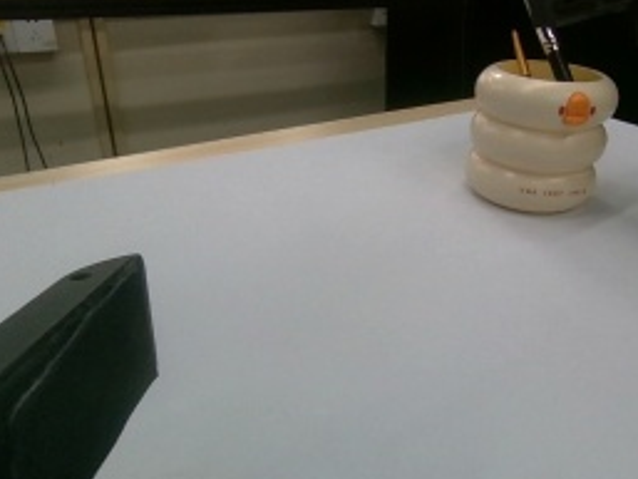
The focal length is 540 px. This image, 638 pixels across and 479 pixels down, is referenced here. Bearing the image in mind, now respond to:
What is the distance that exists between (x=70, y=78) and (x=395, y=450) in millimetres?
1450

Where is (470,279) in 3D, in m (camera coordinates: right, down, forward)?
(0.092, 0.024, 0.323)

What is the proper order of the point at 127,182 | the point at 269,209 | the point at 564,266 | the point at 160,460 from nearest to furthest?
the point at 160,460
the point at 564,266
the point at 269,209
the point at 127,182

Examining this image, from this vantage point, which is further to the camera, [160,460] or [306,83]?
[306,83]

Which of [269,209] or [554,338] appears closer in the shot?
[554,338]

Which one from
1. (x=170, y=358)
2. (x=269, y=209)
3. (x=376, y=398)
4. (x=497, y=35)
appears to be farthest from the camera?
(x=497, y=35)

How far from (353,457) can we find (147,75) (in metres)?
1.498

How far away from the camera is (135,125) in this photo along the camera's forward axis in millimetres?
1555

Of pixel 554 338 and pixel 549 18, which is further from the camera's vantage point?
pixel 549 18

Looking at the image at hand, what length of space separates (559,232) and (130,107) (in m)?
1.391

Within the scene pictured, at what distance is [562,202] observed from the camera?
0.388 metres

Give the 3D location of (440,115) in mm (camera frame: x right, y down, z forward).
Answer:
(157, -160, 685)

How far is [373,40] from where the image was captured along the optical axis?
1.892m

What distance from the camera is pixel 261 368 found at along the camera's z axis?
0.256 meters

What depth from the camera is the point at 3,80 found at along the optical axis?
4.330 feet

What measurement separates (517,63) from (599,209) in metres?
0.133

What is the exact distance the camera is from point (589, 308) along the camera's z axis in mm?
295

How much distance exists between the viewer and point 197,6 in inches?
44.73

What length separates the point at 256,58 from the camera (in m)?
1.676

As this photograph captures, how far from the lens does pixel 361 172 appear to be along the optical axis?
1.556 ft

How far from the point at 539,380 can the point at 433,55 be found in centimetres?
139.8

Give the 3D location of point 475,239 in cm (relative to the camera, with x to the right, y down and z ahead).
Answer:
(10.8, 0.0, 36.7)

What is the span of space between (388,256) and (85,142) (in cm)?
135.4
